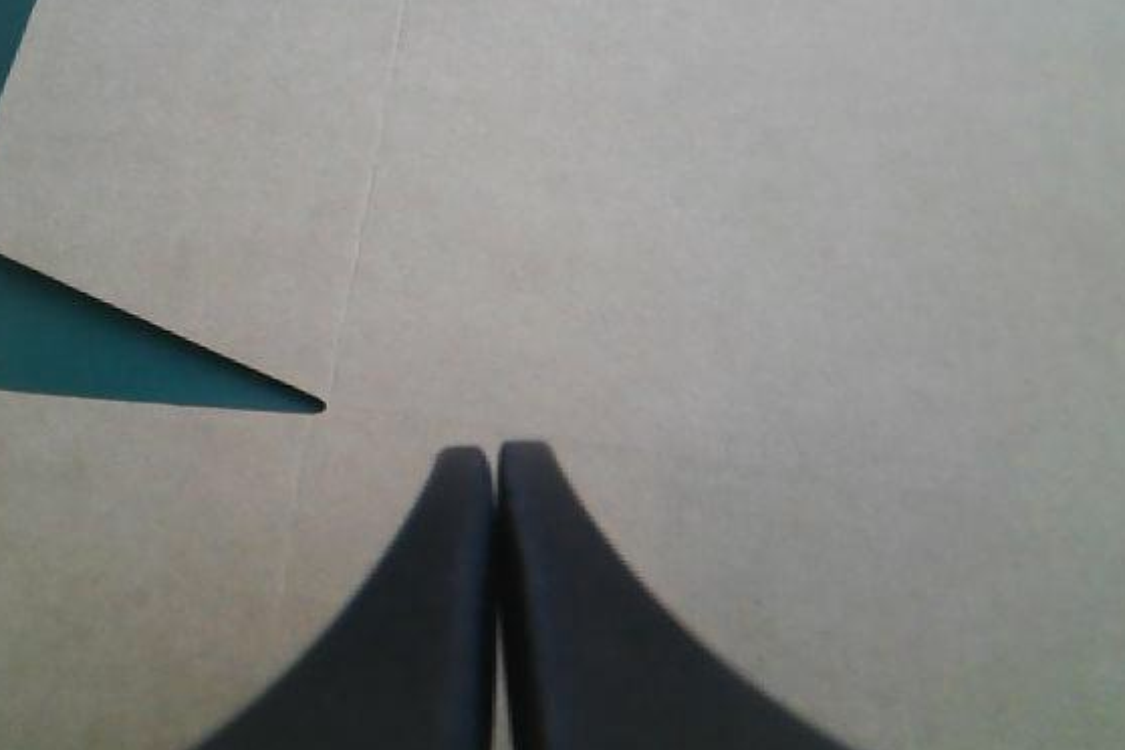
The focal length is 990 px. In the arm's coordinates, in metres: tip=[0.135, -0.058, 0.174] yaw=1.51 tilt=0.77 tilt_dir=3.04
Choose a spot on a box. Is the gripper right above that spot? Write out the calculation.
Box: at (694, 186)
Going straight down, the gripper lands at: (477, 595)
Error right in the image ≈ 0.057 m
Error up in the image ≈ 0.098 m
Image right, in the arm's axes = (cos(yaw), sin(yaw)) = (cos(1.51), sin(1.51)) = (0.061, 0.998)
Image up, in the arm's axes = (-sin(yaw), cos(yaw)) = (-0.998, 0.061)
Move = error right × image right + error up × image up = 0.057 × (0.061, 0.998) + 0.098 × (-0.998, 0.061) = (-0.094, 0.063) m
Goal = tip + move = (0.135, -0.058) + (-0.094, 0.063) = (0.041, 0.005) m
Length of the move = √((-0.094)² + 0.063²) = 0.113 m
Lined up (within 0.02 m)? 0.113 ≥ 0.02, so no
